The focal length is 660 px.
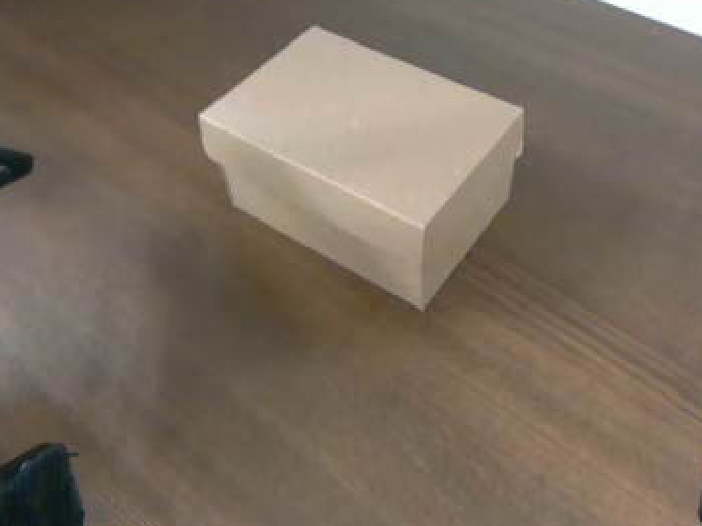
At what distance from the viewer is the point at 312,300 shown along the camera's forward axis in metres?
0.506

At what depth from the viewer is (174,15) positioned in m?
0.755

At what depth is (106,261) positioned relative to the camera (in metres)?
0.545

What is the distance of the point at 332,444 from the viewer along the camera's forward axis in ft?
1.435

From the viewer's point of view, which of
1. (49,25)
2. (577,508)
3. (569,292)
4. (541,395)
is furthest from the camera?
(49,25)

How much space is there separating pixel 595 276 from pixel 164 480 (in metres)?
0.341

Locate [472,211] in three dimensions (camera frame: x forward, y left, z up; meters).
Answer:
(0.474, -0.089, 0.038)

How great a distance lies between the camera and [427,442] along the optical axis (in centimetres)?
43.3

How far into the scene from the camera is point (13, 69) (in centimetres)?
71.1

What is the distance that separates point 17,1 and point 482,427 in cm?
73.7

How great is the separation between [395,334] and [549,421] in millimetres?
123

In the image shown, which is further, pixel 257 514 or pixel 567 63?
pixel 567 63

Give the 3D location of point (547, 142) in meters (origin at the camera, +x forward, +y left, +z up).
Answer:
(0.588, -0.181, 0.111)

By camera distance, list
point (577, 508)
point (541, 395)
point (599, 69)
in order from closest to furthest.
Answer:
point (577, 508) → point (541, 395) → point (599, 69)

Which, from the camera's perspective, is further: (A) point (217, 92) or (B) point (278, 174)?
(A) point (217, 92)

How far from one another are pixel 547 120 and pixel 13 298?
483 mm

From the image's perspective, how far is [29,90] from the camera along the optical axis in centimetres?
68.7

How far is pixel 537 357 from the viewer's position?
0.462m

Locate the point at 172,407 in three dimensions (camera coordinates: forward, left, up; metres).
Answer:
(0.462, 0.121, -0.099)

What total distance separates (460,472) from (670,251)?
0.249 m

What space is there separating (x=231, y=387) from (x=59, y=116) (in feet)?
1.189

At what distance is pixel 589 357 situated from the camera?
0.458 meters

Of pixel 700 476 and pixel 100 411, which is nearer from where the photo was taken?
pixel 700 476
